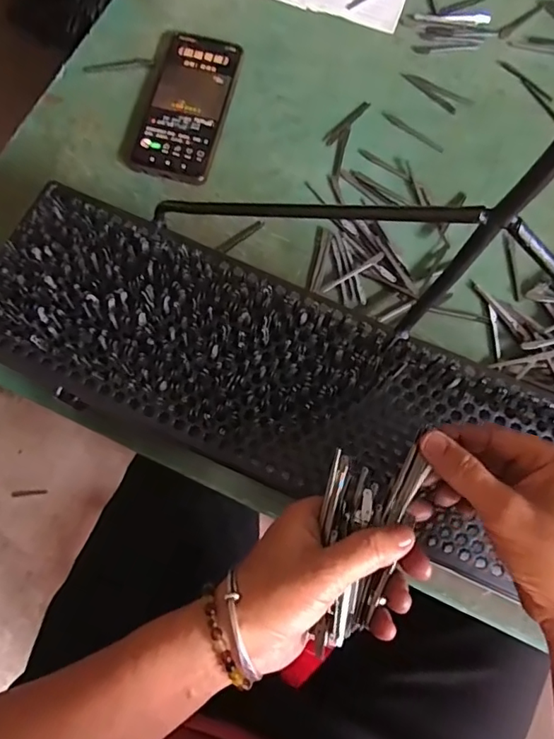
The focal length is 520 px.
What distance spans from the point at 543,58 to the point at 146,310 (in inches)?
19.87

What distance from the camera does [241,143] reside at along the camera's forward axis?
506 mm

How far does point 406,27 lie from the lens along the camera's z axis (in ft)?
1.817

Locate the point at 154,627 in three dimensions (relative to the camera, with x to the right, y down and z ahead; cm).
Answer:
(-6.5, 13.8, 27.7)

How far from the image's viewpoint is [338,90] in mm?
531

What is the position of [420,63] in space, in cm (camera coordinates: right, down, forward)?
(15.0, -32.0, 54.2)

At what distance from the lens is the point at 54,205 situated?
396 millimetres

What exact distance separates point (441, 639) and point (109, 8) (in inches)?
28.13

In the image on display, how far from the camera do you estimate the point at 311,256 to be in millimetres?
478

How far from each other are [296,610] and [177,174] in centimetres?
39.3

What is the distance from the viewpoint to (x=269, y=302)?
37.4 centimetres

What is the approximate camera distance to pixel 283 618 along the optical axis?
26.6 cm

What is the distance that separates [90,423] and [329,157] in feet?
1.101

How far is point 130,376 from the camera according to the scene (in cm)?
36.6

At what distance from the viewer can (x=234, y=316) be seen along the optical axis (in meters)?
0.371

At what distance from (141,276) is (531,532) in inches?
11.53

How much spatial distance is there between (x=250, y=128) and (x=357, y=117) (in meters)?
0.109

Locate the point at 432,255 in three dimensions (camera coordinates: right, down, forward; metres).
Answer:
(0.144, -0.106, 0.479)

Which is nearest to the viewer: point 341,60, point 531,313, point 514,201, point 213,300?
point 514,201

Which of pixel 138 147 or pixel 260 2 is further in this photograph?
pixel 260 2

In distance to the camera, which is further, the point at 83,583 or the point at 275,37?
the point at 275,37

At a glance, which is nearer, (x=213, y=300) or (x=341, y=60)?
(x=213, y=300)

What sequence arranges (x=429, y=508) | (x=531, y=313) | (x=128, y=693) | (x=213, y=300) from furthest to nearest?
(x=531, y=313) → (x=213, y=300) → (x=429, y=508) → (x=128, y=693)
